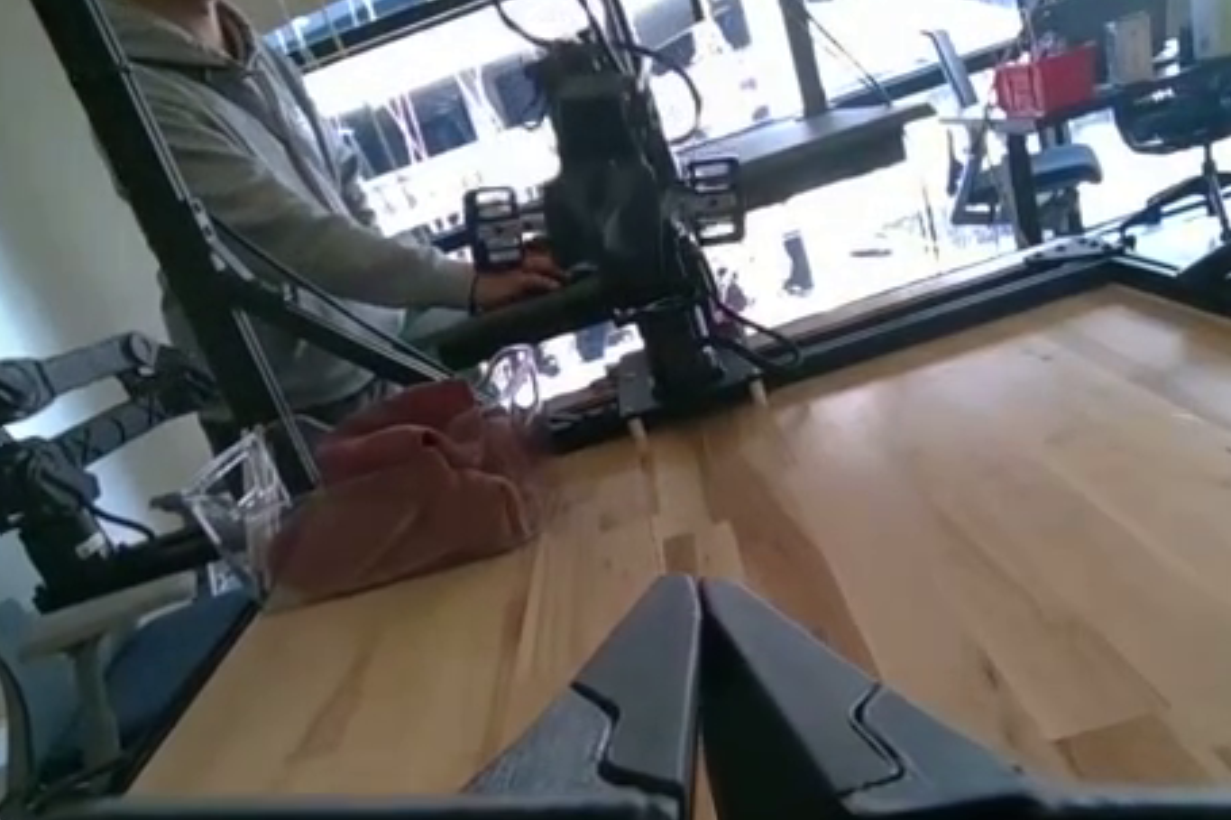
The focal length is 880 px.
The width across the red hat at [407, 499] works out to 0.177 m.
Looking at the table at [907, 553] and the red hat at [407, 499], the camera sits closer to the table.
